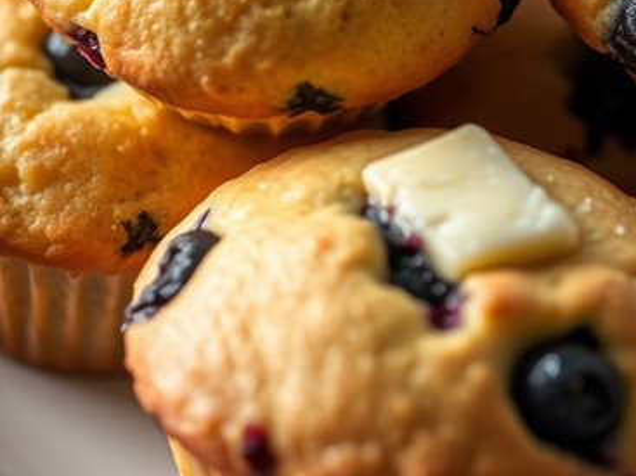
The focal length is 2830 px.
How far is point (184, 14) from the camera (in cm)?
37.3
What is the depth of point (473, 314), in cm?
34.4
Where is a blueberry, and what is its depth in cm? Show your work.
Location: (569, 395)
Endpoints: (545, 341), (602, 463)
Size in pixels = sqrt((602 - 545)^2 + (463 - 341)^2) = 135 px
True size ≈ 1.6 cm
Distance from the camera = focal length * true size / size in pixels = 2830 * 1.6 / 135 = 33.5 cm
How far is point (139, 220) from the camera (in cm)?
38.6
